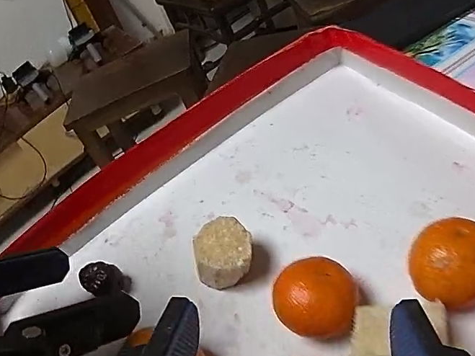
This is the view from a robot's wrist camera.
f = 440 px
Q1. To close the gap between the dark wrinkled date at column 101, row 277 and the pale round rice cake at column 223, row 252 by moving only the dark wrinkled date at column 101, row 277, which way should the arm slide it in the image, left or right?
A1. right

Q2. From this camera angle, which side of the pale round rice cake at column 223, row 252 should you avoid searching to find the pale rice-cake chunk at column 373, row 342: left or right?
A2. left

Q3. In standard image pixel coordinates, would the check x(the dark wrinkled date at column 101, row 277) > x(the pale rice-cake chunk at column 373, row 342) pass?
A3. no

